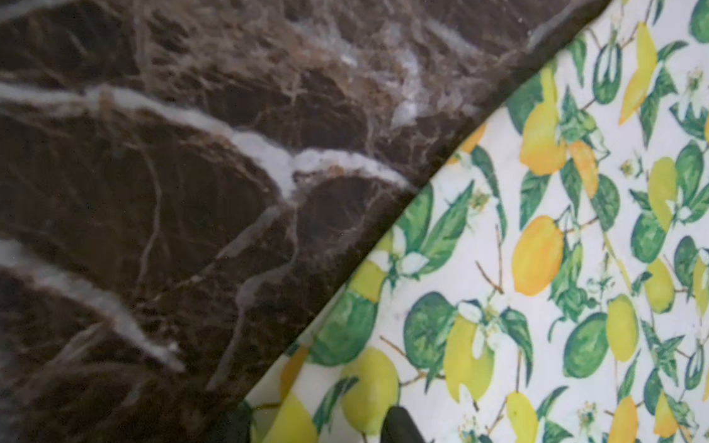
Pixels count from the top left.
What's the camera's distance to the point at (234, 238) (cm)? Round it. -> 9 cm
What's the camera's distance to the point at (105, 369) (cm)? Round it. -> 8 cm
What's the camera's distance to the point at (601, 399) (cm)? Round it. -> 16 cm
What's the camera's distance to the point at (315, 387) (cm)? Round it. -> 10 cm
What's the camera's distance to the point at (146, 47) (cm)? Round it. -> 8 cm
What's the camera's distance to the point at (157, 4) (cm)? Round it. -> 8 cm
